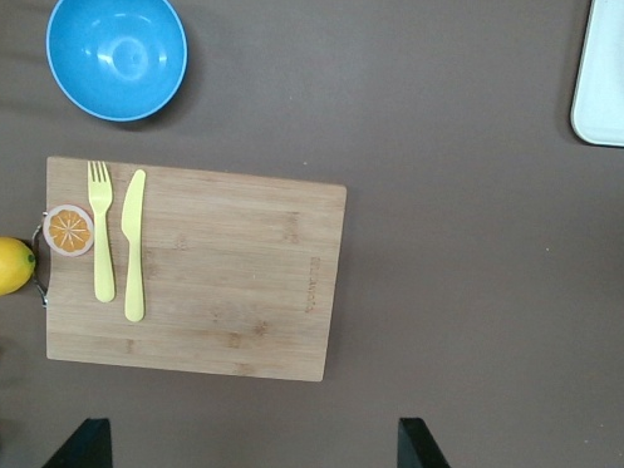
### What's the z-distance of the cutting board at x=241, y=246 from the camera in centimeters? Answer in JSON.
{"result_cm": 55}

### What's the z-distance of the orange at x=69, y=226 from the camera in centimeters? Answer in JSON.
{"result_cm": 54}

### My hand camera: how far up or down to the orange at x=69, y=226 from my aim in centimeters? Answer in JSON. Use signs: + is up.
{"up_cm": 5}

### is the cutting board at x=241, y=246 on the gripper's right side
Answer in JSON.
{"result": false}

